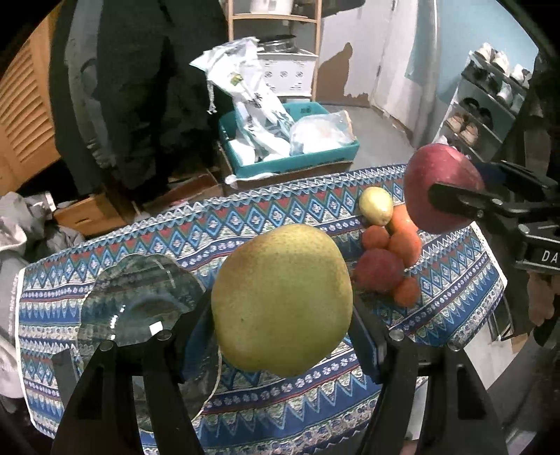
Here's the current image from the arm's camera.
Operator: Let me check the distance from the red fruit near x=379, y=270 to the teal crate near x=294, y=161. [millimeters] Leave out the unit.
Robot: 331
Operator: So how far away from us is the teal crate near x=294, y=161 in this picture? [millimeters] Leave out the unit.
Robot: 489
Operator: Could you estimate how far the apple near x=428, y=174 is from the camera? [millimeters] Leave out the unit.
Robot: 113
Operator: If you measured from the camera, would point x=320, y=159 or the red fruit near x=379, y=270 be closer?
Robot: red fruit near x=379, y=270
